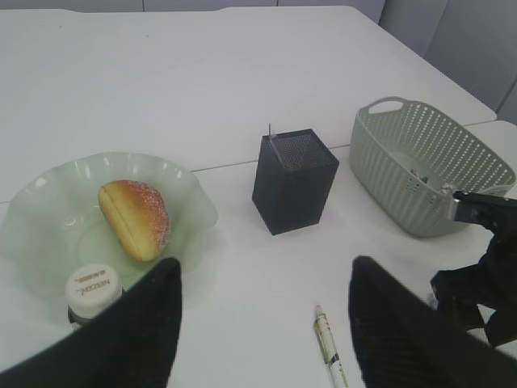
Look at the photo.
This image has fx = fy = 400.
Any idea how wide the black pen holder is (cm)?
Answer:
Roughly 9.4cm.
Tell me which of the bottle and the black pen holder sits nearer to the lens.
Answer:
The bottle is in front.
